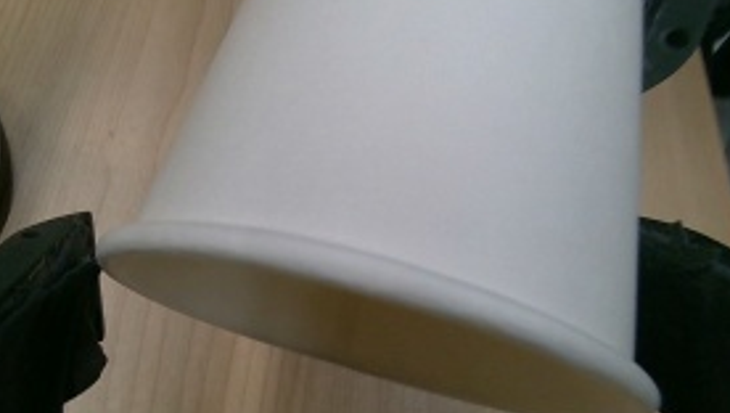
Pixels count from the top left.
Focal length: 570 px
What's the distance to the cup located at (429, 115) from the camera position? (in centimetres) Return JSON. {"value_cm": 5.8}
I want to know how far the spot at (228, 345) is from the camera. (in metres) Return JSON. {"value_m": 0.174}
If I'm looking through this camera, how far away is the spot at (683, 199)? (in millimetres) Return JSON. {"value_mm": 258}
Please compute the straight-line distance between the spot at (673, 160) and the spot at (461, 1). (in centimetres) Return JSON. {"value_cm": 23.7}
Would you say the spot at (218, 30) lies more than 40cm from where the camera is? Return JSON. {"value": false}
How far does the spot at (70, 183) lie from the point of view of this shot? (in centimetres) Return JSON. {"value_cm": 18.3}
